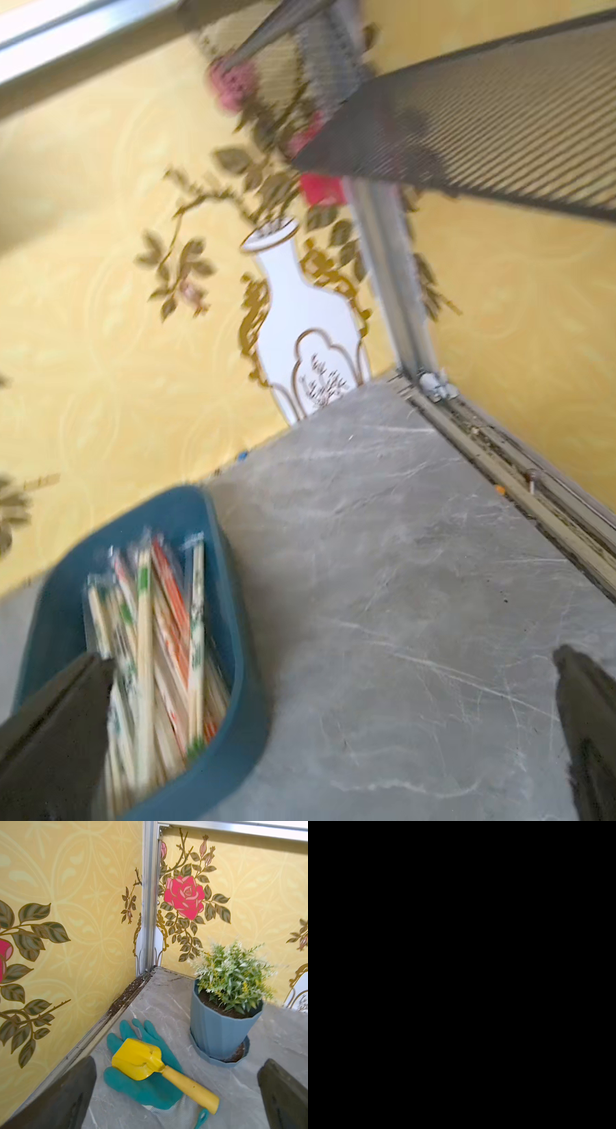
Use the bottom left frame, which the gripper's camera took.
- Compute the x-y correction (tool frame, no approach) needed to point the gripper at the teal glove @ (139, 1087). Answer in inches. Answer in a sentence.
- Move 2 in left and 8 in down to align with the teal glove @ (139, 1087).
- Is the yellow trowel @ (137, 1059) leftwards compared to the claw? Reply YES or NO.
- YES
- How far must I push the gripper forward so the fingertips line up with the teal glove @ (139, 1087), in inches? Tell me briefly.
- Approx. 4 in.
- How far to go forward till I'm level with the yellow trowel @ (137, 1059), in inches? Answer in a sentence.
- I'd say 6 in.
